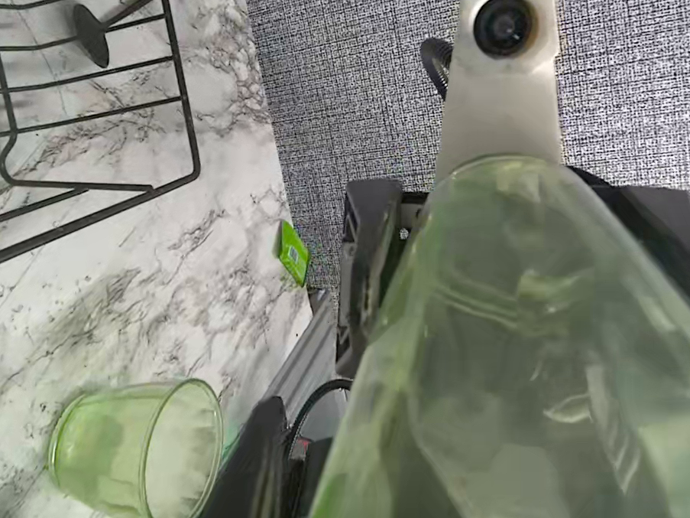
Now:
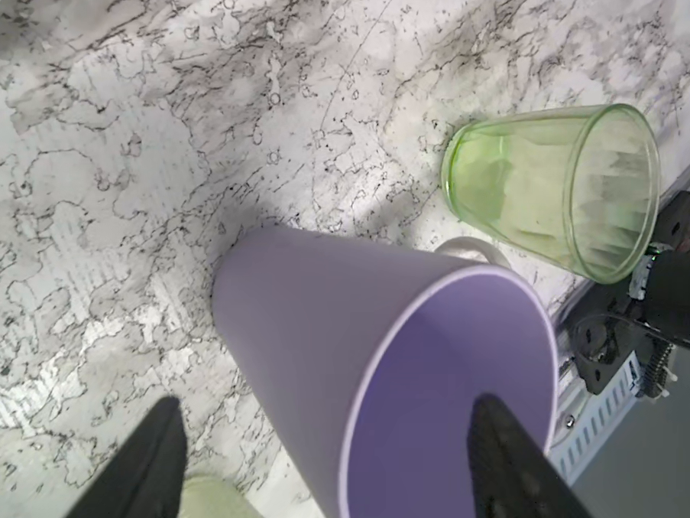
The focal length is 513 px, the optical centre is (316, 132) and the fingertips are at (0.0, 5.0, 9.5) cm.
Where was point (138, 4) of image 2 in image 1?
out of view
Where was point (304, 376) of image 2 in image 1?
out of view
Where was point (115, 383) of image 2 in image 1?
out of view
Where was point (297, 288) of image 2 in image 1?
out of view
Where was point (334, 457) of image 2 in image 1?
out of view
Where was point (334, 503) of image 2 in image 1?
out of view
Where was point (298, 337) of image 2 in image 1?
out of view
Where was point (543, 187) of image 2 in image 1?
[126, 465]
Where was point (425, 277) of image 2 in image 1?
out of view
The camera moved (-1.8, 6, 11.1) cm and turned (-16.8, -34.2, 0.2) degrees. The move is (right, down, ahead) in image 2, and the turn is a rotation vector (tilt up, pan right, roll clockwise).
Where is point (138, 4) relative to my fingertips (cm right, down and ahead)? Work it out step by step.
In image 1: out of view, so can't triangulate
Depth ≈ 21.1 cm
Right of the camera ≈ -7.3 cm
Down from the camera ≈ -4.9 cm
Offset = (right, down, depth) − fingertips = (-7.3, -4.9, 21.1) − (0.0, 5.0, 9.5) = (-7.3, -9.9, 11.6) cm
Is that point where the fingertips would close? no
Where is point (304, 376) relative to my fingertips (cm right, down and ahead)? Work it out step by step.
In image 1: out of view, so can't triangulate
Depth ≈ 14.3 cm
Right of the camera ≈ -0.3 cm
Down from the camera ≈ 6.4 cm
Offset = (right, down, depth) − fingertips = (-0.3, 6.4, 14.3) − (0.0, 5.0, 9.5) = (-0.3, 1.4, 4.8) cm
Is that point where the fingertips would close? no
